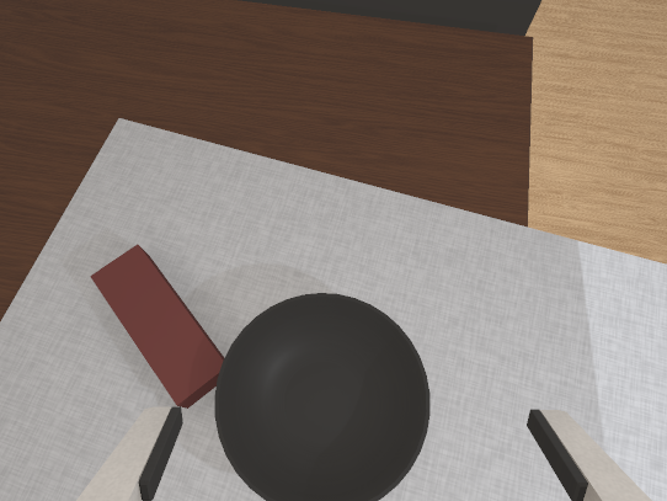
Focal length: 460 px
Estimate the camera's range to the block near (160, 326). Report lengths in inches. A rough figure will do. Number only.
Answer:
15
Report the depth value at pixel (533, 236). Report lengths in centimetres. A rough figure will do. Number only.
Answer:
44
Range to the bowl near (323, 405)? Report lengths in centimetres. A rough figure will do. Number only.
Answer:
38
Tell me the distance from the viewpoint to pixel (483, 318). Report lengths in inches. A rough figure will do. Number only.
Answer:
16
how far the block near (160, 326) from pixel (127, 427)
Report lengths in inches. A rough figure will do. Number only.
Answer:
3
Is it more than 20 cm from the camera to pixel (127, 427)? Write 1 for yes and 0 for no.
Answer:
1
